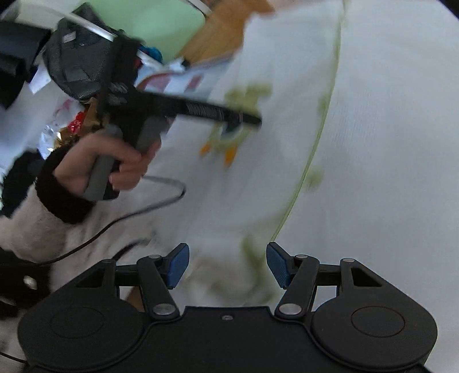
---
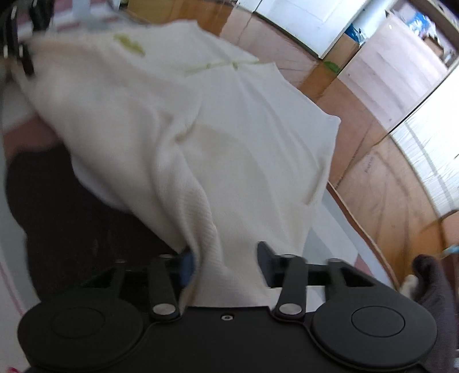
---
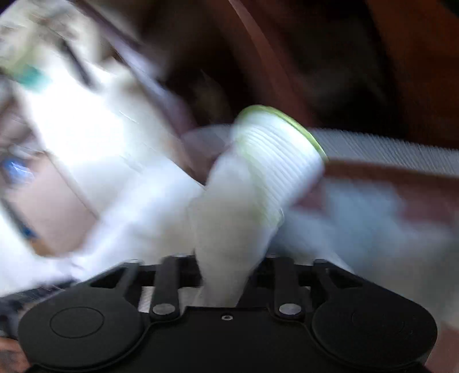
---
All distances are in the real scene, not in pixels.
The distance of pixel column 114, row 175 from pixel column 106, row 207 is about 21.7 cm.
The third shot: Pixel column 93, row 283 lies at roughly 6.6 cm from the camera.
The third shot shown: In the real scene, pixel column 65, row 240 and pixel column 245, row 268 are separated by 147.9 cm, point to point.
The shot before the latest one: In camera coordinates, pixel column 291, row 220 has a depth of 18.6 cm.
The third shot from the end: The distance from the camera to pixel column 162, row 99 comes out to 18.3 cm.
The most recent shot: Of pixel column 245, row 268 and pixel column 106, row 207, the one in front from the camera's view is pixel column 245, row 268.
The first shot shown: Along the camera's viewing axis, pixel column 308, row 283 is 7.0 cm out.
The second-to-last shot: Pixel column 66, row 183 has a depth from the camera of 14.7 cm.
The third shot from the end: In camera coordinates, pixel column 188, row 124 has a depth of 37.4 cm.
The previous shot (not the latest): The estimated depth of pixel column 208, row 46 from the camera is 39.3 cm.
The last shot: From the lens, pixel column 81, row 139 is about 105.7 cm away.
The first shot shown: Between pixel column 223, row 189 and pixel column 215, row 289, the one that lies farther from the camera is pixel column 223, row 189.
